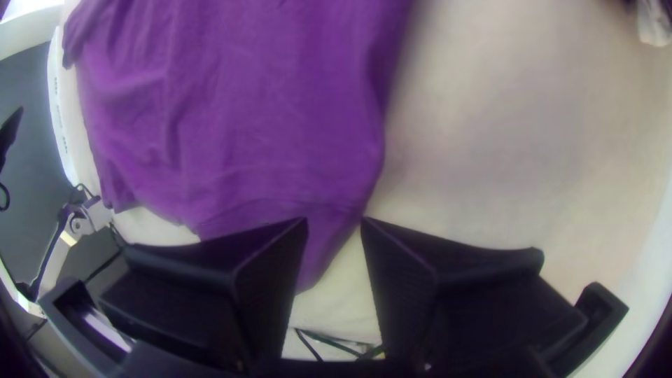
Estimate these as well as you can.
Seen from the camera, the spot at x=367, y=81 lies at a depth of 3.9 in.
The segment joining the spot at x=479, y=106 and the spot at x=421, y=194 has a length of 2.3 in.
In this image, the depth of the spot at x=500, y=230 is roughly 4.9 in.
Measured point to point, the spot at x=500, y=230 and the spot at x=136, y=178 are 13.5 in apart.
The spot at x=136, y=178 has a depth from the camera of 8.0 in.
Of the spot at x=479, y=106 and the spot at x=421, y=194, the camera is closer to the spot at x=479, y=106.
